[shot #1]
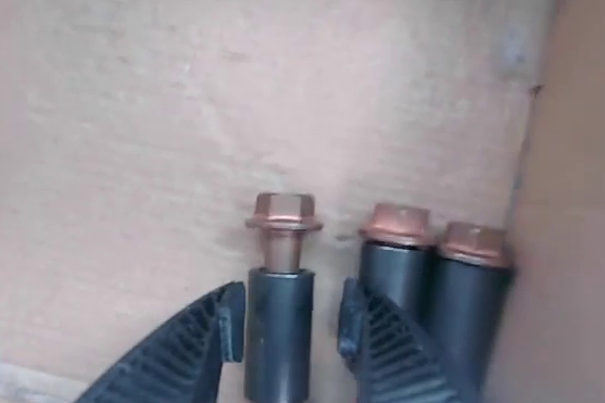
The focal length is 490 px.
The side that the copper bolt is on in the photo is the right.
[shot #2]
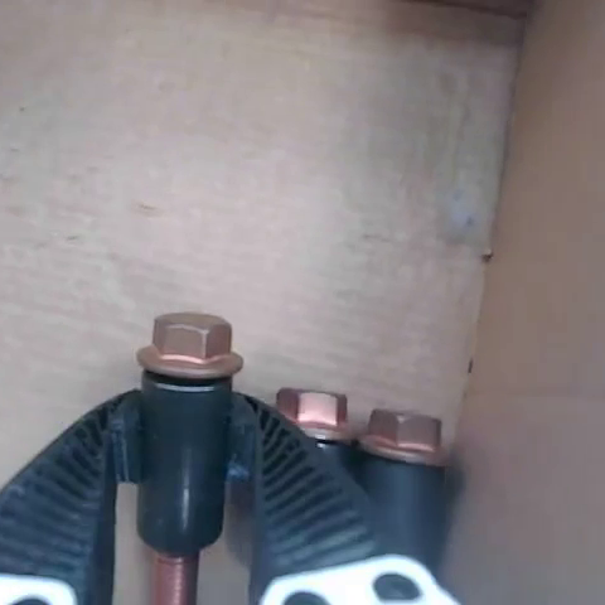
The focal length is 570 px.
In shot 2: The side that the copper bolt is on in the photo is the left.
